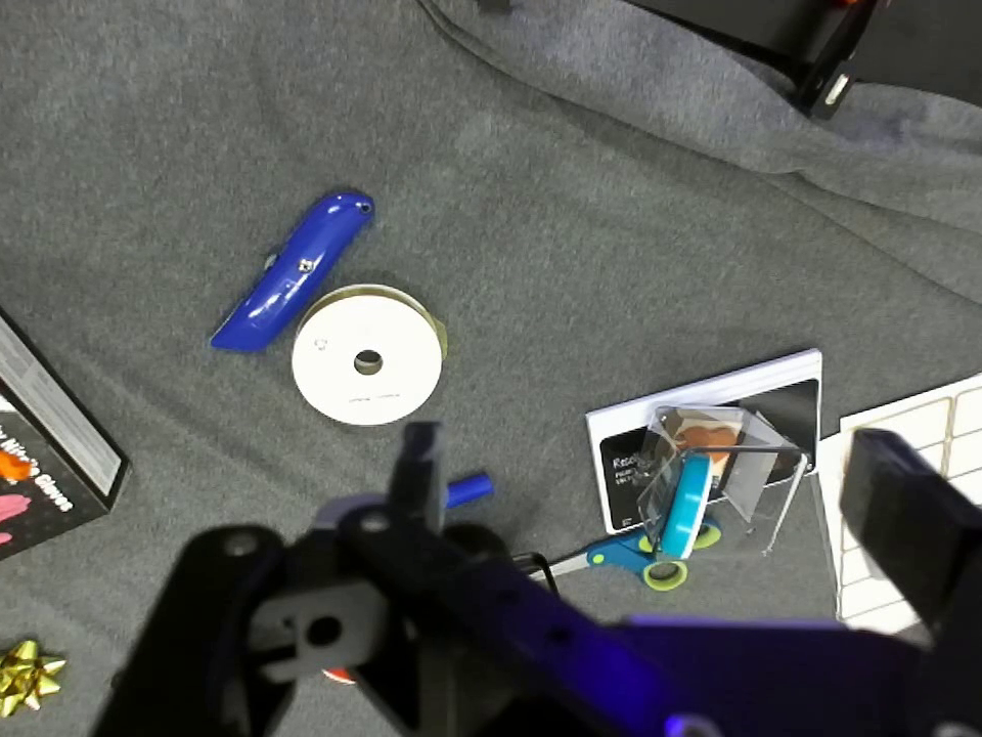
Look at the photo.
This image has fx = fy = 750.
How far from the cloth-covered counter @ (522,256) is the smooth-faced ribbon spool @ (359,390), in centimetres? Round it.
15 cm
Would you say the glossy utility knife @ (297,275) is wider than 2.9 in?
no
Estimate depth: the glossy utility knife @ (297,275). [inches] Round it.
19 in
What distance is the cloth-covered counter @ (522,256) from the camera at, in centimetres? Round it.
53 cm
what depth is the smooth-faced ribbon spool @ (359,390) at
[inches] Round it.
21 in
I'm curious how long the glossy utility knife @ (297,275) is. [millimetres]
136 mm
